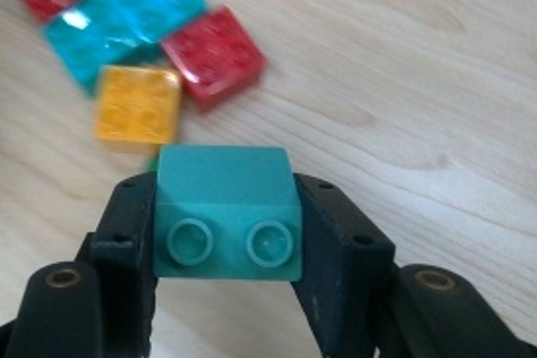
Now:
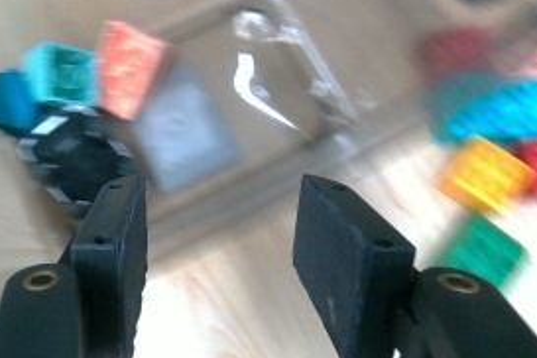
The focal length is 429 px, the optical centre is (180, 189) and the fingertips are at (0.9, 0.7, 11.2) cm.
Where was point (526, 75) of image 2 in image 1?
out of view
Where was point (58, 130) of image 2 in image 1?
out of view
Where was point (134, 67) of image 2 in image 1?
out of view
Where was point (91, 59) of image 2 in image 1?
out of view
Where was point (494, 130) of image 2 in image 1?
[119, 50]
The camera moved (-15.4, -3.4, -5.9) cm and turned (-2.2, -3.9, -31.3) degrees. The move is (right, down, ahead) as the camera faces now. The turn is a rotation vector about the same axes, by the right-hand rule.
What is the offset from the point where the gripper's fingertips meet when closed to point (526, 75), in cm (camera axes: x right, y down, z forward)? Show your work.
Same point in image 1: out of view, so can't triangulate
Depth: about 24.4 cm
Right of the camera: about 19.9 cm
Down from the camera: about -6.6 cm
Offset = (right, down, depth) - fingertips = (19.9, -6.6, 24.4) - (0.9, 0.7, 11.2) = (19.0, -7.3, 13.2) cm
Would closing now pinch that exact spot? no
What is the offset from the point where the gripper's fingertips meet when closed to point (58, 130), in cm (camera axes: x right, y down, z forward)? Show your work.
Same point in image 1: out of view, so can't triangulate
Depth: about 21.4 cm
Right of the camera = (x - centre x) * depth / focal length = (58 - 180) * 21.4 / 429 = -6.1 cm
Down from the camera = (y - centre y) * depth / focal length = (130 - 189) * 21.4 / 429 = -2.9 cm
Offset = (right, down, depth) - fingertips = (-6.1, -2.9, 21.4) - (0.9, 0.7, 11.2) = (-7.0, -3.6, 10.2) cm
Would closing now pinch that exact spot? no
